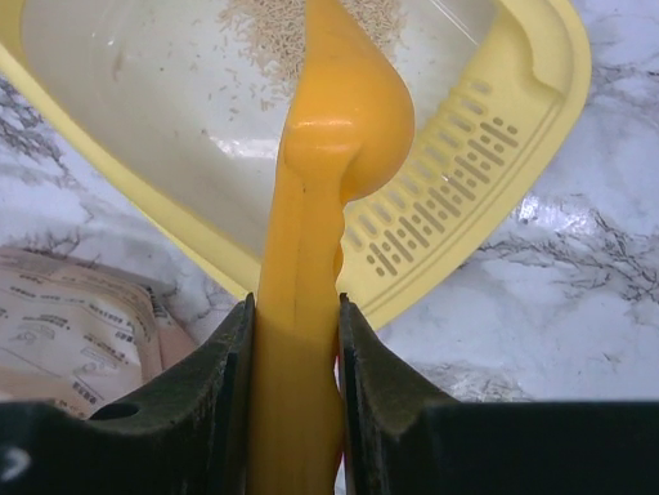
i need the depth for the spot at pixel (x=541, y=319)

39.8 centimetres

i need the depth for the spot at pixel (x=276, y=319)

12.6 centimetres

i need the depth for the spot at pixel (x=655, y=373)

38.9 centimetres

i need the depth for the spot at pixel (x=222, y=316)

43.8 centimetres

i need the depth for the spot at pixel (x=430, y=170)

31.7 centimetres

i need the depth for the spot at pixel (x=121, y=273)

44.9 centimetres

